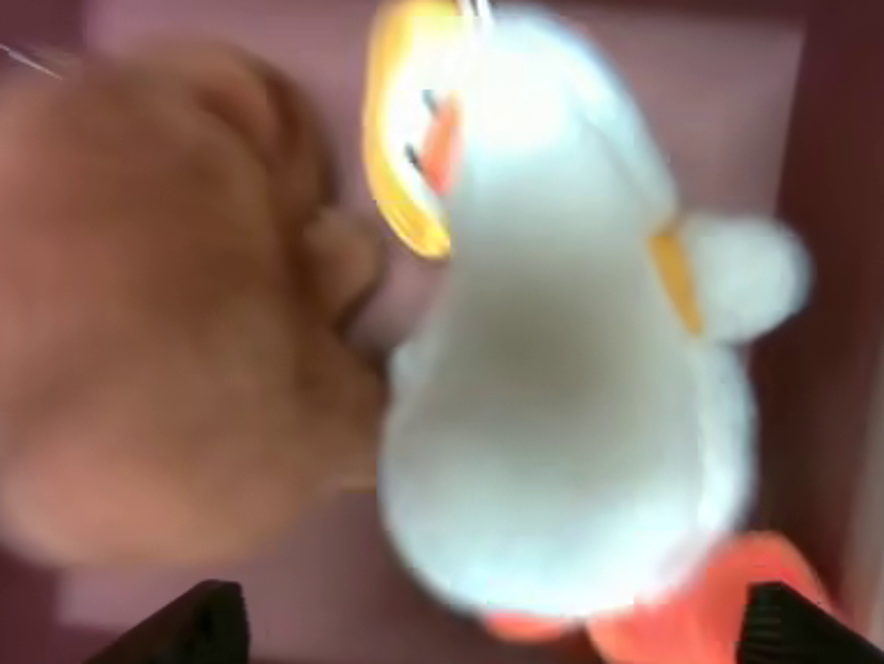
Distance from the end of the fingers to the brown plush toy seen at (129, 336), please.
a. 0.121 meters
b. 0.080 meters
b. 0.080 meters
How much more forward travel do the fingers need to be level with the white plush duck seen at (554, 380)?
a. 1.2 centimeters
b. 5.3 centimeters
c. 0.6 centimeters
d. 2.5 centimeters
b. 5.3 centimeters
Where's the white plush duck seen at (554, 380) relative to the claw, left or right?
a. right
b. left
a. right
